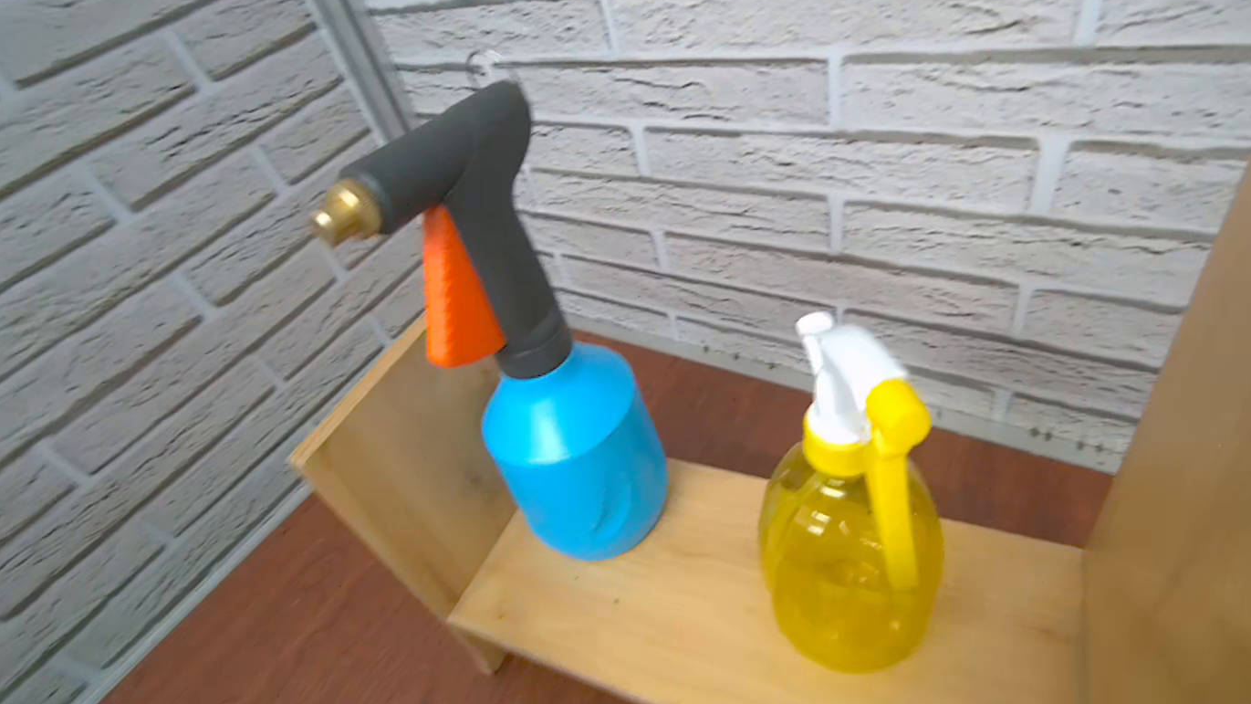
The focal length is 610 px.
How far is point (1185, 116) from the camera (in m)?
0.324
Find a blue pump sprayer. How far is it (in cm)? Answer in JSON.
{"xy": [570, 436], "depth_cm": 32.7}
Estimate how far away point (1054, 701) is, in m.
0.292
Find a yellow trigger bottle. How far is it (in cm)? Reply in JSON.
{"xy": [850, 531], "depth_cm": 26.1}
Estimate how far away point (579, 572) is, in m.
0.392
